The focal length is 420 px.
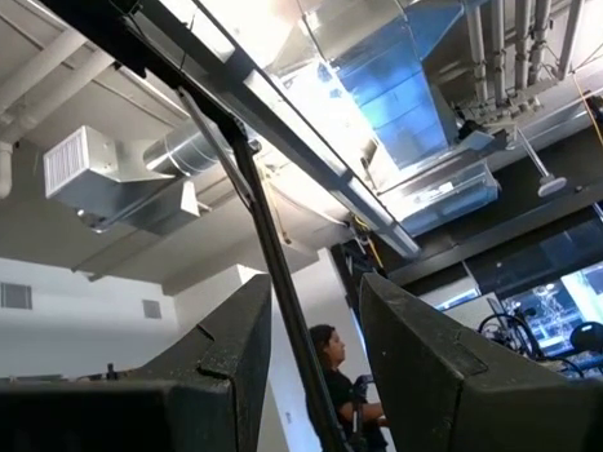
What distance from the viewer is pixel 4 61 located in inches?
66.18

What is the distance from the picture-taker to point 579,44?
316.8 centimetres

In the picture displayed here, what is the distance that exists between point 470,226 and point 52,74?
10.530 ft

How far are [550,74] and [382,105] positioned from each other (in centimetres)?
164.3

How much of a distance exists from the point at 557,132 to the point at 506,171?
53.2cm

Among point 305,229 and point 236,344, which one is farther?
point 305,229

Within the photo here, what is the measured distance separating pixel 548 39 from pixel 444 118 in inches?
42.85

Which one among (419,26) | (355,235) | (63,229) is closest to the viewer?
(419,26)

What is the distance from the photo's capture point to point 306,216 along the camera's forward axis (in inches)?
131.44

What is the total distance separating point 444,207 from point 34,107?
113.52 inches

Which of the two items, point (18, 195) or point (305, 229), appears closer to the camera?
point (18, 195)

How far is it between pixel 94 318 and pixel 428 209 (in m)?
2.809

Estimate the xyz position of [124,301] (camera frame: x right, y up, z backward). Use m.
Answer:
(-1.526, -0.651, -3.515)

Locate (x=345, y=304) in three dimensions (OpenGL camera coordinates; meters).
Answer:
(0.383, -0.689, -3.681)

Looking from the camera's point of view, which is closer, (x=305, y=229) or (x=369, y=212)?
(x=369, y=212)

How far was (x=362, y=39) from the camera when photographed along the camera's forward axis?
2007 mm

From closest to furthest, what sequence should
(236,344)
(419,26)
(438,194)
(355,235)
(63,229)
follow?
(236,344)
(419,26)
(63,229)
(438,194)
(355,235)

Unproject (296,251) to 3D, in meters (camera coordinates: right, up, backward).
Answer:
(-0.050, -0.224, -3.703)

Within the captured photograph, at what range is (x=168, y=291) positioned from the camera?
4.020 meters

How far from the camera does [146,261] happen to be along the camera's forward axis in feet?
11.337

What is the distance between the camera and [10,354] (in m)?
2.594

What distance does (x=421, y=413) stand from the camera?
72 millimetres

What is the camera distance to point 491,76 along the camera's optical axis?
2893 mm
